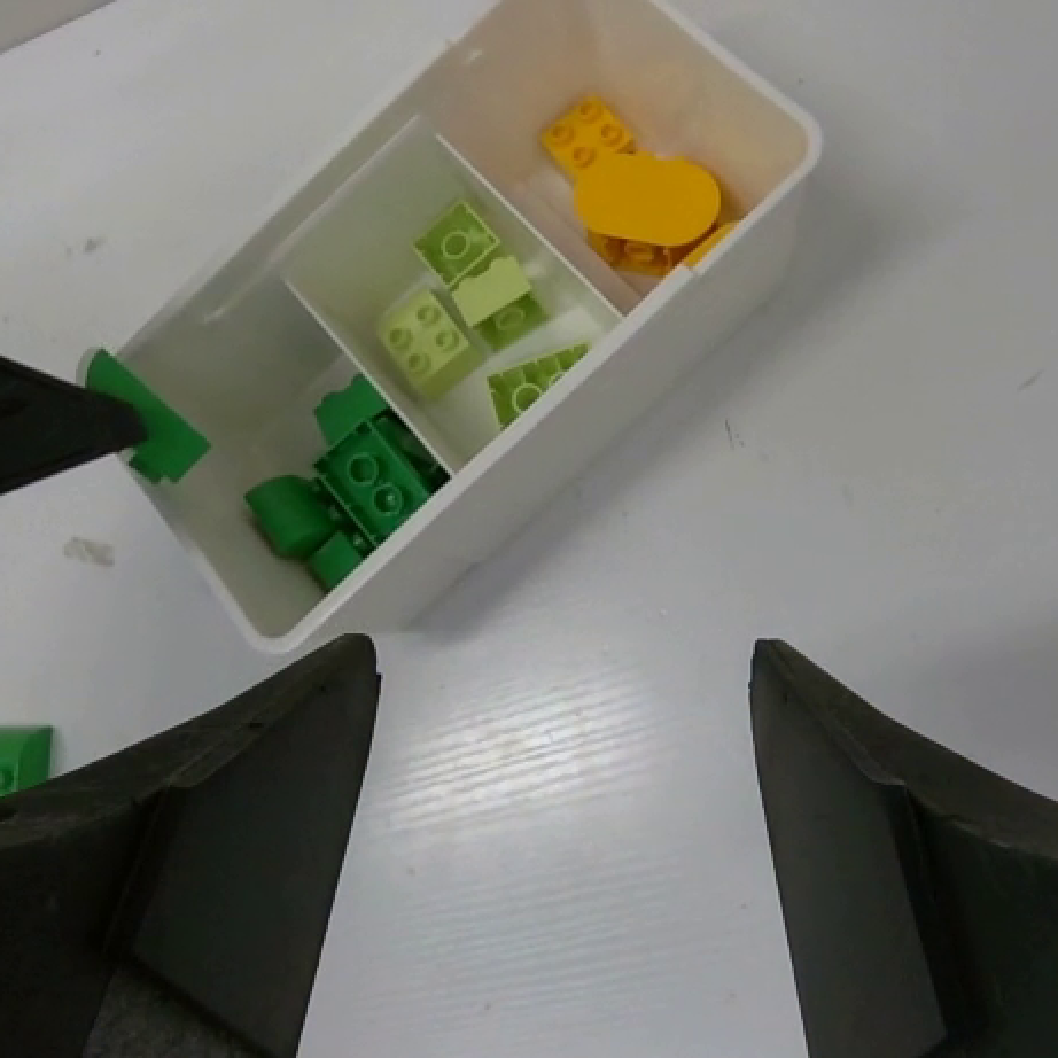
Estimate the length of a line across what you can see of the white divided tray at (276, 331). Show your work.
True size ≈ 26.1 cm
Edges: (193, 556), (729, 58)
Size in the image = √((729 - 193)² + (556 - 58)²) = 732 px
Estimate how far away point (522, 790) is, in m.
0.379
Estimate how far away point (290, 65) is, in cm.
47.0
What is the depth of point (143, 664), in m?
0.428
